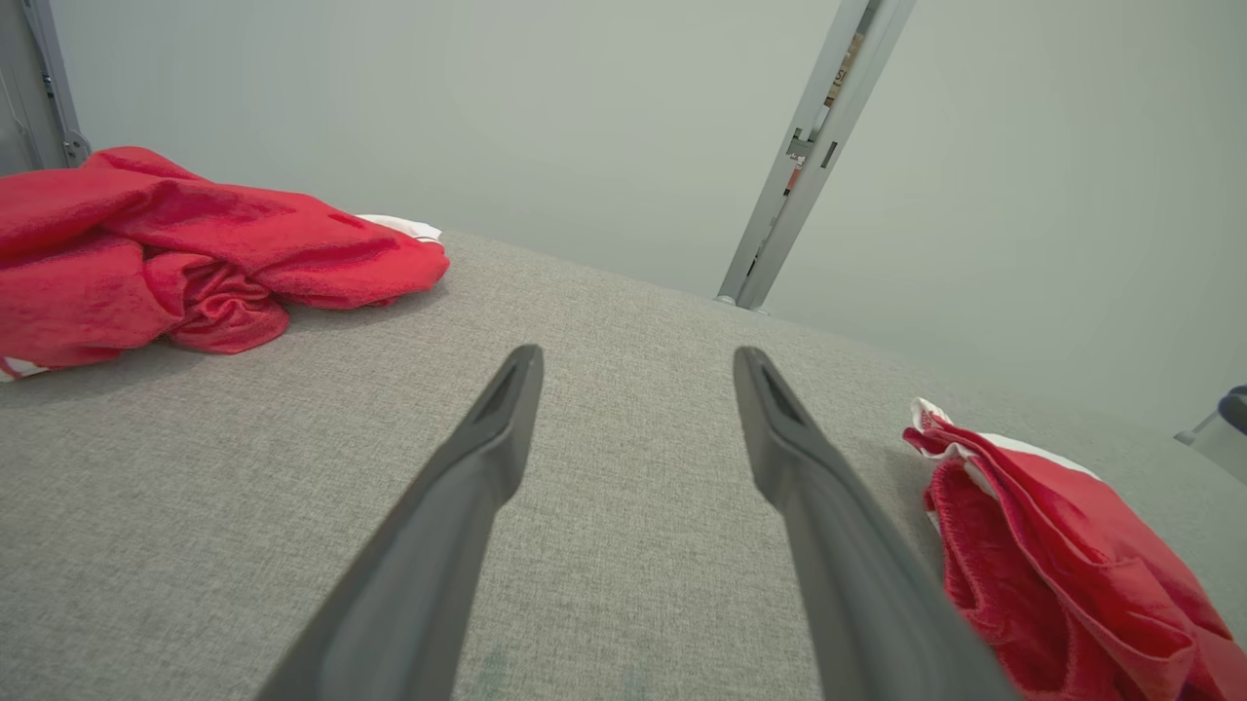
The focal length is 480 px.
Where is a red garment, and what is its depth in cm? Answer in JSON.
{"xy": [149, 251], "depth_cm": 20.9}
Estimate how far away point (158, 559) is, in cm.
15.4
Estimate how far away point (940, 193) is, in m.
0.65
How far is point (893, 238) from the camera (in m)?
0.69
